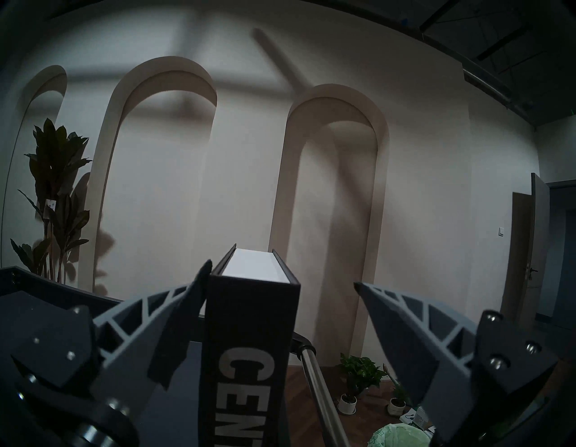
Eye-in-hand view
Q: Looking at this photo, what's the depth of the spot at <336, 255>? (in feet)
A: 5.6 ft
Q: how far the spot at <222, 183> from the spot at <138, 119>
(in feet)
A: 3.0 ft
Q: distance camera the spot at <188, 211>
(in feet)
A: 5.1 ft
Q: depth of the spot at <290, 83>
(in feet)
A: 4.9 ft
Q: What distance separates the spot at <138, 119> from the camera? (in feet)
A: 5.0 ft
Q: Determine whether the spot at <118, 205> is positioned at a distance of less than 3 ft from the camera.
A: no
